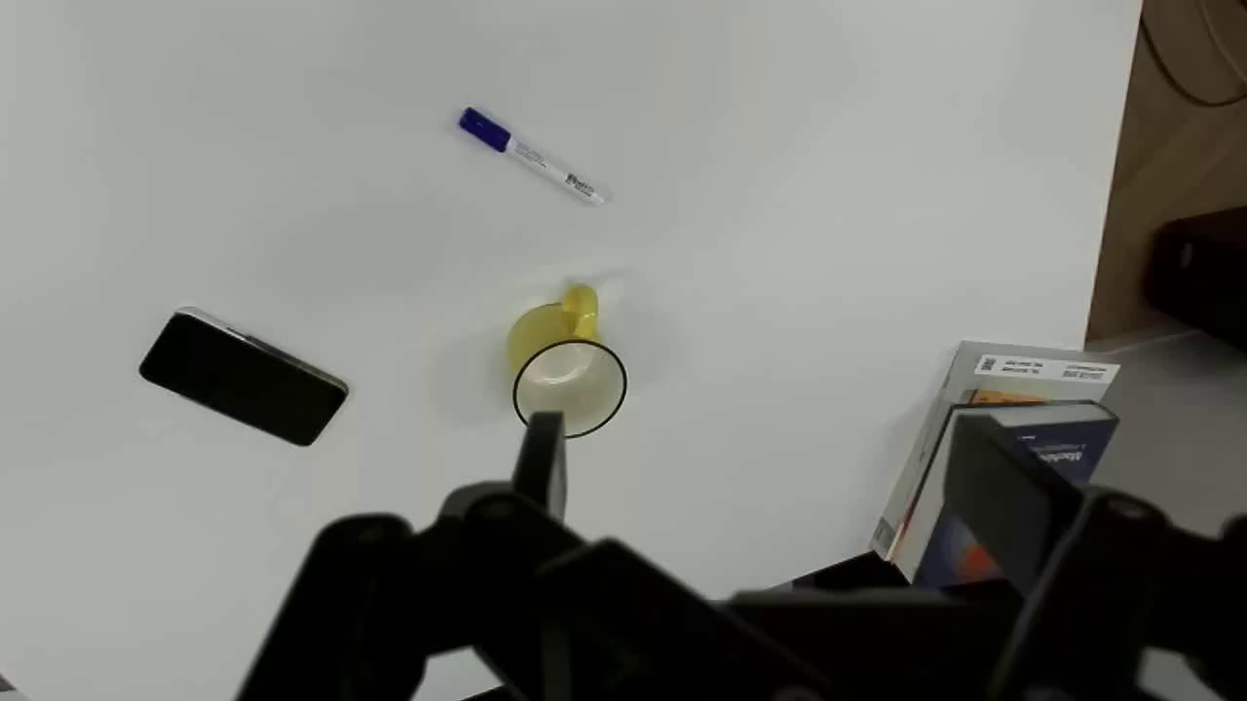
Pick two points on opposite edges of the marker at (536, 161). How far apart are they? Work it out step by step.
Actual size ≈ 13.6 cm
Edge pixels: (463, 115), (604, 204)
Apparent size = √((604 − 463)² + (204 − 115)²) = 167 px
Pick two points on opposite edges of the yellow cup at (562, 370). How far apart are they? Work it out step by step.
Actual size ≈ 12.0 cm
Edge pixels: (538, 306), (587, 433)
Apparent size = √((587 − 538)² + (433 − 306)²) = 136 px
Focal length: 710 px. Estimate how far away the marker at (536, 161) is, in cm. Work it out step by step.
Distance = focal length × actual size ÷ apparent size = 710 × 13.6 ÷ 167 = 57.8 cm
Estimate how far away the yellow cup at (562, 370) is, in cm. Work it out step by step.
Distance = focal length × actual size ÷ apparent size = 710 × 12.0 ÷ 136 = 62.6 cm
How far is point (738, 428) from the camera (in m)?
0.783
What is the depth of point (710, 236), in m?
0.661
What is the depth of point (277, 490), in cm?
66.2
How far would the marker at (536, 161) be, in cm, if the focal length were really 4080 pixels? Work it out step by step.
Distance = focal length × actual size ÷ apparent size = 4080 × 13.6 ÷ 167 = 332.3 cm
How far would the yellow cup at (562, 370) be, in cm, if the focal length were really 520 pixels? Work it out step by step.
Distance = focal length × actual size ÷ apparent size = 520 × 12.0 ÷ 136 = 45.9 cm
